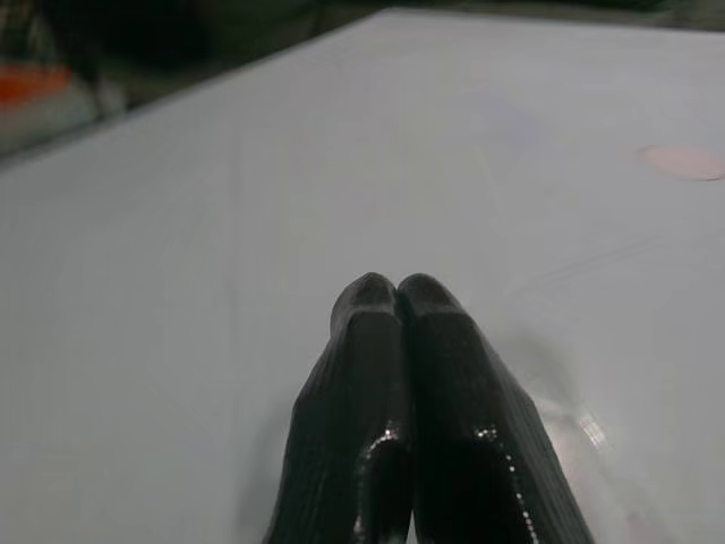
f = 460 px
Camera distance of the surface at [349, 104] in mm? Number only.
=> 378
The surface at [645, 523] is how far from the camera in mm? Number only.
=> 127
Is the surface at [292, 171] further away from the camera than the surface at [670, 239]?
=> Yes
Is the surface at [442, 211] further away from the camera than the surface at [64, 25]?
=> No
Does the surface at [246, 189] fall at a range of less than 600 mm from the camera?
=> Yes
Distance between the surface at [349, 104] and the surface at [442, 211] please
Answer in mm. Number only.
=> 173
